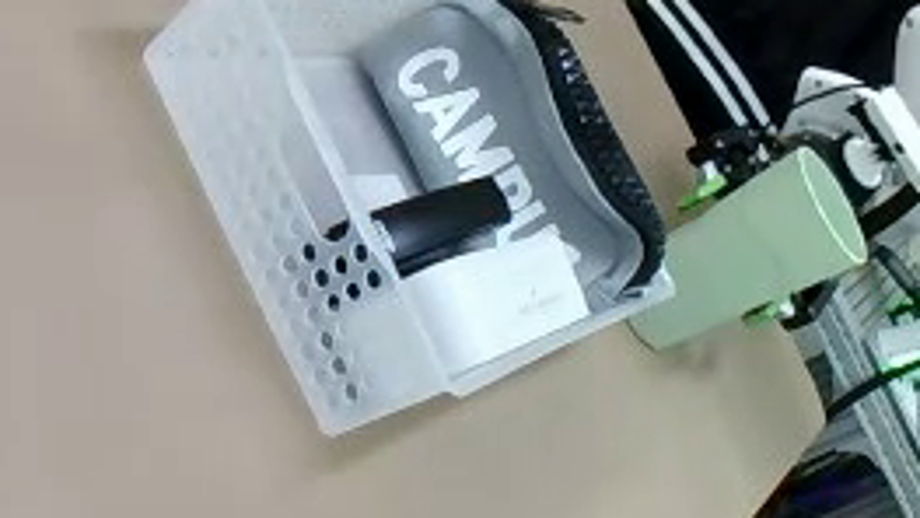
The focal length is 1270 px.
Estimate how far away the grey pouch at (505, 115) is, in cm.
69.2
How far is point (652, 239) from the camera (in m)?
0.69
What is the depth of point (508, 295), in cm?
56.7
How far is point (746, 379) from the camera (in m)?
1.02
